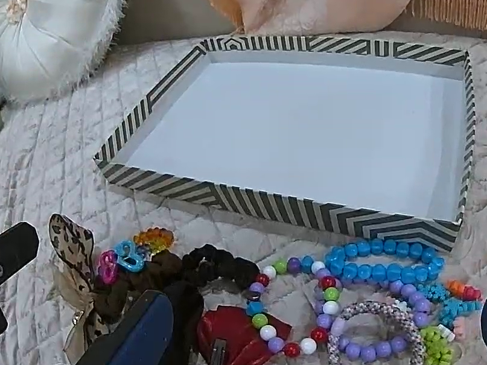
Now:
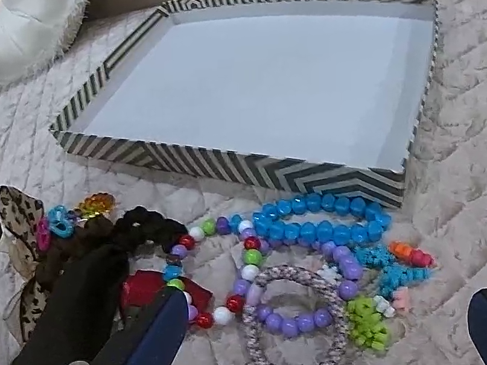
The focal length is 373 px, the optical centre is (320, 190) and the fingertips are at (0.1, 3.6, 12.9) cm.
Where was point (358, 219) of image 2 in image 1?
[415, 261]
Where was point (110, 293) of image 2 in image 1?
[188, 328]
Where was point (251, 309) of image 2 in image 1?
[335, 340]
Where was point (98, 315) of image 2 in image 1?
[179, 348]
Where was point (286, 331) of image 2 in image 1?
[365, 357]
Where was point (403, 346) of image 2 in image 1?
[461, 364]
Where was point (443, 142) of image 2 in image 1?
[479, 195]
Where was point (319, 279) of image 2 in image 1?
[400, 312]
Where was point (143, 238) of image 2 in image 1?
[217, 275]
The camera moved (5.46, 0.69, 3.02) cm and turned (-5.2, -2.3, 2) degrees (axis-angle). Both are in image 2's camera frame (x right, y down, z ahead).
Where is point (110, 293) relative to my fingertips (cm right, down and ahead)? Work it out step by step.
In image 1: (188, 328)
Lens distortion: too large to triangulate
Depth ~ 18.9 cm
Right of the camera ~ -12.4 cm
Down from the camera ~ 6.1 cm
From the fingertips = (right, down, depth) - fingertips = (-12.4, 6.1, 18.9) - (0.1, 3.6, 12.9) = (-12.5, 2.5, 6.0) cm
Would closing now pinch that exact spot? no
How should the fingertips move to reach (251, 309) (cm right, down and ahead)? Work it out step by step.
In image 1: (335, 340)
Lens distortion: small
Without the rotation = (335, 340) rotated by (5.2, 2.3, -2) degrees = (354, 301)
Parallax in x = 354 - 251 = 103 px
Pixels from centre = 354 - 320 = 34 px
Depth = (focal length * move right - pixels from centre * move ahead) / parallax = (373 * 5.46 - 34 * 3.02) / 103 = (2036.58 - 102.68) / 103 = 1933.9 / 103 = 18.8 cm
Right of the camera ~ -3.7 cm
Down from the camera ~ 6.3 cm
From the fingertips = (right, down, depth) - fingertips = (-3.7, 6.3, 18.8) - (0.1, 3.6, 12.9) = (-3.8, 2.7, 5.9) cm
Would closing now pinch that exact spot? no
